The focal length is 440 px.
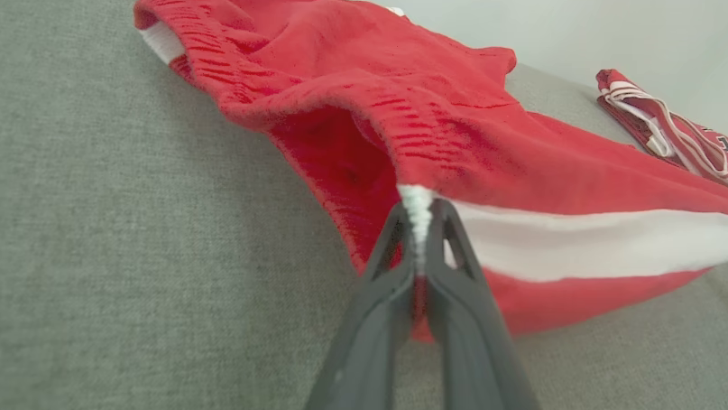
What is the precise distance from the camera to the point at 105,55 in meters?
0.198

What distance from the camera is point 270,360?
14.0 cm

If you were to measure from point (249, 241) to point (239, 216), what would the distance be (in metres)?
0.012

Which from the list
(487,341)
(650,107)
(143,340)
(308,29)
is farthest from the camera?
(650,107)

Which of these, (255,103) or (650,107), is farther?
(650,107)

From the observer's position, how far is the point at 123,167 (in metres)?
0.163

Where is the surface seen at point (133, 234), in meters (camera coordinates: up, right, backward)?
(-0.009, -0.073, -0.148)

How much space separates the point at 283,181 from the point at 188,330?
0.238ft

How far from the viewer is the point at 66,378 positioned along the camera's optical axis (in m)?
0.118

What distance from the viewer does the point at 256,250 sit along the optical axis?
6.37 inches

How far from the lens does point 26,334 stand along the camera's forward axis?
0.395ft

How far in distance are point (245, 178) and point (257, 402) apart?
0.086 metres

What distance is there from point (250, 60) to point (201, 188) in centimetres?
5.9

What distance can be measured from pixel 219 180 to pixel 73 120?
55 millimetres

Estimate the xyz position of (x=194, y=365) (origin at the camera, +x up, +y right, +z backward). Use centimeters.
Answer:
(-4.6, -4.8, -13.1)

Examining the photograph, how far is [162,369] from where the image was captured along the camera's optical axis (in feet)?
0.418

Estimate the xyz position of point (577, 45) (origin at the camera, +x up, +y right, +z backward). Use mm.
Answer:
(258, 344, -665)

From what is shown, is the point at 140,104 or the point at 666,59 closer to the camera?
the point at 140,104

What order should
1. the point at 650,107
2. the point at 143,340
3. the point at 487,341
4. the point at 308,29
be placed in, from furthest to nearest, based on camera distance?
the point at 650,107, the point at 308,29, the point at 143,340, the point at 487,341

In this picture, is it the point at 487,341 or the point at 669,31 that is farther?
the point at 669,31

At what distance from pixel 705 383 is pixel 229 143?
0.912ft

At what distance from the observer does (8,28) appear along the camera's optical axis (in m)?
0.187

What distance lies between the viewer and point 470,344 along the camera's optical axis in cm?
6.7
